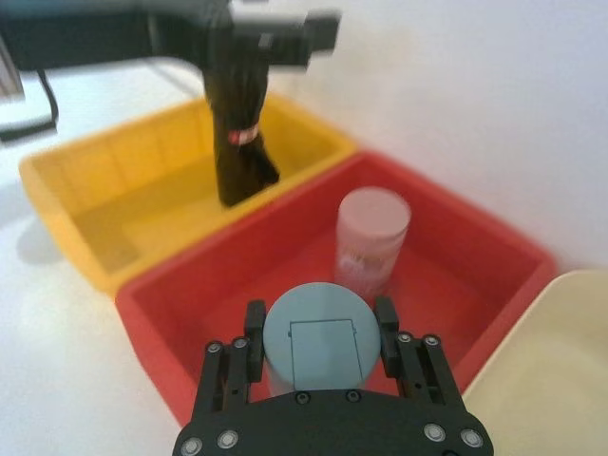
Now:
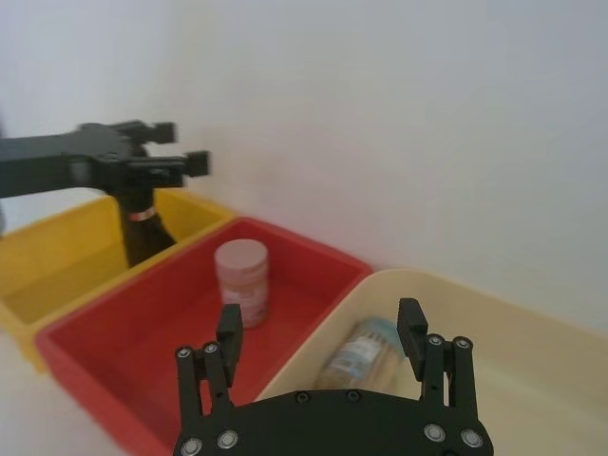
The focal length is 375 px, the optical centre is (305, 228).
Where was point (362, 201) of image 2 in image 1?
[571, 167]
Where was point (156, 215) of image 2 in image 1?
[258, 136]
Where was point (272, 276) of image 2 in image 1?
hidden
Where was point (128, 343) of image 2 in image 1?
[218, 299]
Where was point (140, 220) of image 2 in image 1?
[240, 144]
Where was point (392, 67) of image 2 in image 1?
out of view
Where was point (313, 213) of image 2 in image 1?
[476, 166]
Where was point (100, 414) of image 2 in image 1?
hidden
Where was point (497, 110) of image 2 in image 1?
out of view
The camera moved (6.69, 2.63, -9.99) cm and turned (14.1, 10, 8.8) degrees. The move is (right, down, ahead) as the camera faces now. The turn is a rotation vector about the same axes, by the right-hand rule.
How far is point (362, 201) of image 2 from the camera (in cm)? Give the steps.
In image 1: (571, 167)
Lens distortion: small
Corrected for the turn = (571, 167) rotated by (-14.1, -10, -8.8) degrees = (475, 230)
Parallax in x = 475 - 362 = 113 px
Pixels from centre = 475 - 305 = 170 px
Depth = (focal length * move right - pixels from centre * move ahead) / parallax = (375 * 6.69 - 170 * (-9.99)) / 113 = (2508.75 - (-1698.3)) / 113 = 4207.05 / 113 = 37.2 cm
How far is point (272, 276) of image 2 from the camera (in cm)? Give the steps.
In image 1: hidden, so can't triangulate
Depth by eye ~ 45.0 cm
